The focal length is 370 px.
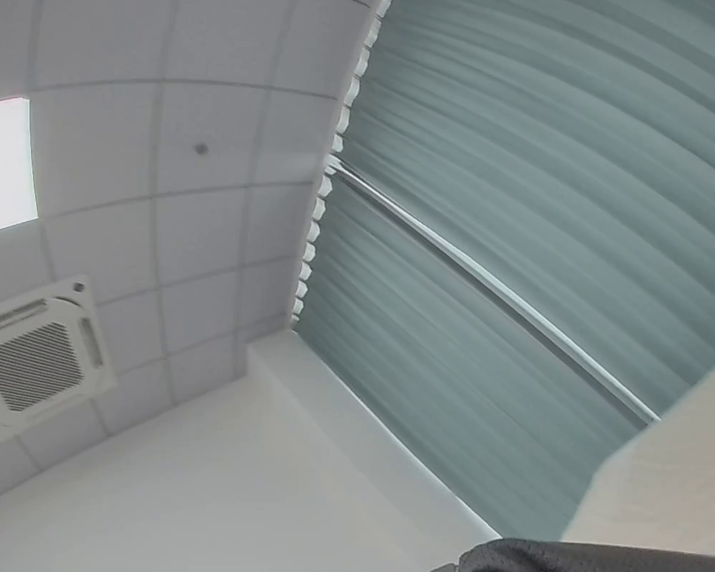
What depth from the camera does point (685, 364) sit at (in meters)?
1.24

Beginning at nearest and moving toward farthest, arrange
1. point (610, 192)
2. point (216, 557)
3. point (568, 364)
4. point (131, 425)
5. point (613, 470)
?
point (613, 470) → point (610, 192) → point (568, 364) → point (216, 557) → point (131, 425)

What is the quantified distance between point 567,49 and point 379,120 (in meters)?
1.19

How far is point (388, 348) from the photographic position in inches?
105.80

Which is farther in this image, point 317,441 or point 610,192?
point 317,441

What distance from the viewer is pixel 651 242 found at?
1314mm

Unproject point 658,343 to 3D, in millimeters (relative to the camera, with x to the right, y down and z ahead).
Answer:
(1356, 202, 1329)

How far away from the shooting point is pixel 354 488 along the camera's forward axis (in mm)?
2579

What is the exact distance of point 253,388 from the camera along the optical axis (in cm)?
333.3

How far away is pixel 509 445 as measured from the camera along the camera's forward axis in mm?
2049

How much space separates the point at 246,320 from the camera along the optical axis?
317.8 cm

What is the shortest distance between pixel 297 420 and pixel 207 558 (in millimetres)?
1251

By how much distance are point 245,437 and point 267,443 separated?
0.616ft

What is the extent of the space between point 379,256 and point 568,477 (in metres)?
1.88

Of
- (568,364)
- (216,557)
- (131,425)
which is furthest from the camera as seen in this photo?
(131,425)

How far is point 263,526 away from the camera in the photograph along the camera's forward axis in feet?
7.68

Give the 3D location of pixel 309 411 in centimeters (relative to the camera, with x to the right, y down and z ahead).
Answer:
(-40.1, 96.6, 287.8)

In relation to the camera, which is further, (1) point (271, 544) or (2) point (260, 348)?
(2) point (260, 348)

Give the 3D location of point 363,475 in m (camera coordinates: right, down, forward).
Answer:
(0.001, 1.354, 2.497)

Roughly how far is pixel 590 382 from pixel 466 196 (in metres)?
1.21

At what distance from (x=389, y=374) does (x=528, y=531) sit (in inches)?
60.47

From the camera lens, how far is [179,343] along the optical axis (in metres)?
2.80
